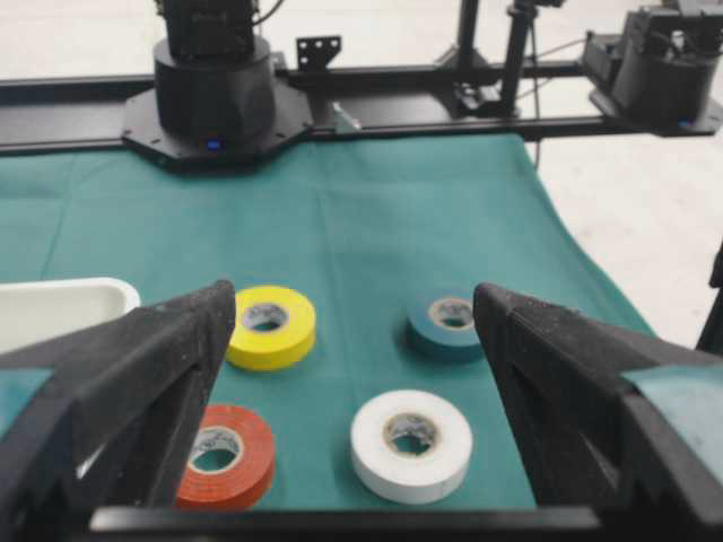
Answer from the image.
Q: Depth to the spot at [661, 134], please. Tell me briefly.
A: The camera is 33.3 in from the spot at [661, 134].
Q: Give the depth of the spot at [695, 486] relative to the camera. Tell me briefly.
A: Estimated at 3.4 in.
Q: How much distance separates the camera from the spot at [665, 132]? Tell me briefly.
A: Close to 33.3 in.
